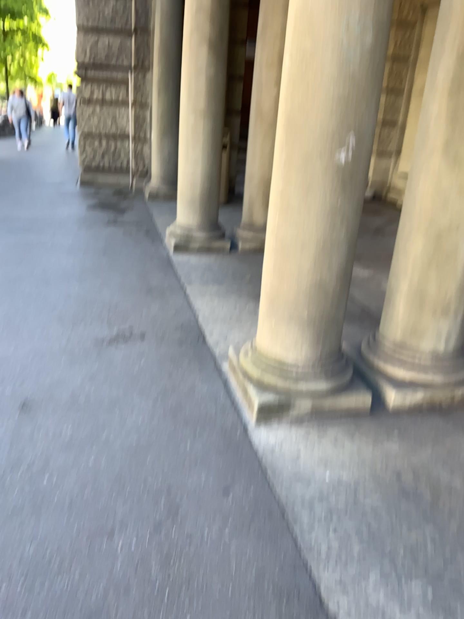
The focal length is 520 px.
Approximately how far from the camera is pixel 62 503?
1.87 metres

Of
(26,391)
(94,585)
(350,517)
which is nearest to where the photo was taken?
(94,585)

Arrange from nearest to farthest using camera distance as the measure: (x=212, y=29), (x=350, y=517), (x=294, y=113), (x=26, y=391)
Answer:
1. (x=350, y=517)
2. (x=294, y=113)
3. (x=26, y=391)
4. (x=212, y=29)

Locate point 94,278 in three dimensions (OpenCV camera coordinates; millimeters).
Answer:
(-1129, -241, 4207)

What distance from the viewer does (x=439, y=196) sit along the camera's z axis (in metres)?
2.31

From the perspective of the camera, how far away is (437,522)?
1.86 meters

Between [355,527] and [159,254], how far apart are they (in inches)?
140

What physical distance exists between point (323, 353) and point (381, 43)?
131cm

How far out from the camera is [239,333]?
10.9ft

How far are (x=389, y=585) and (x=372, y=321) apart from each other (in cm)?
220

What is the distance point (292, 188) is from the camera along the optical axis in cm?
216

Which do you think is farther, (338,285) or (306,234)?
(338,285)

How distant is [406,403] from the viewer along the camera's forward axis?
100 inches

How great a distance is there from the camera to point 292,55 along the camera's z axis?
2.02 meters

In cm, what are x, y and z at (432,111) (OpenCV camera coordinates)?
(87, -85, 225)

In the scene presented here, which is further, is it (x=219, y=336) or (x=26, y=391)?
(x=219, y=336)

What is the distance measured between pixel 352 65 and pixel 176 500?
1758mm

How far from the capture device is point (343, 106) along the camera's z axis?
201cm

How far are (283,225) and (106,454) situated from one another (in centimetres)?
122

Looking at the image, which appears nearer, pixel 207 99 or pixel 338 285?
pixel 338 285

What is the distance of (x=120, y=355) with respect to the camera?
9.79 ft

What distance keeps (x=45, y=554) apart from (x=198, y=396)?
1.08m

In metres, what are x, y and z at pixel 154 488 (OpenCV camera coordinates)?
(-0.30, 0.68, 1.95)
